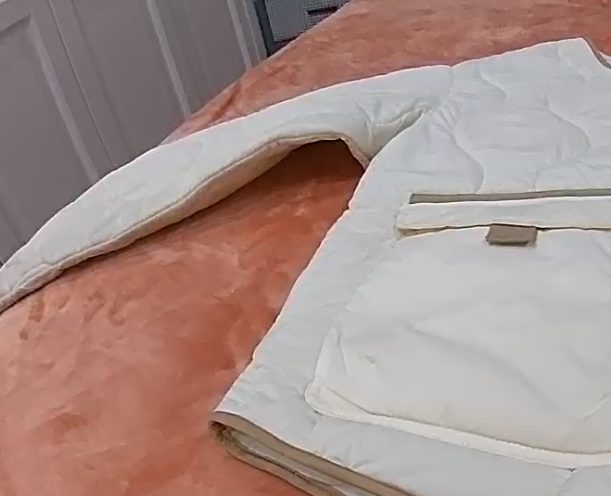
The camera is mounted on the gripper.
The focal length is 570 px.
Prompt: Depth of the surface at [227, 269] from the viewer?
Response: 39.1 centimeters.

Prompt: I'd like the distance from the camera to the surface at [415, 218].
Response: 35.2 centimeters.

Prompt: Quick check: how far is the surface at [246, 328] from the surface at [415, 218]?
Response: 12.4 centimeters.

Prompt: I want to know how far the surface at [246, 328] is from the camera.
Response: 33.6 centimeters.

Prompt: The surface at [361, 96] — depth?
Response: 47.1 centimeters.

Prompt: Which is closest to the camera between the surface at [128, 342] and the surface at [417, 455]?
Response: The surface at [417, 455].

Prompt: Estimate depth: the surface at [567, 326].
Response: 23.1 centimeters.

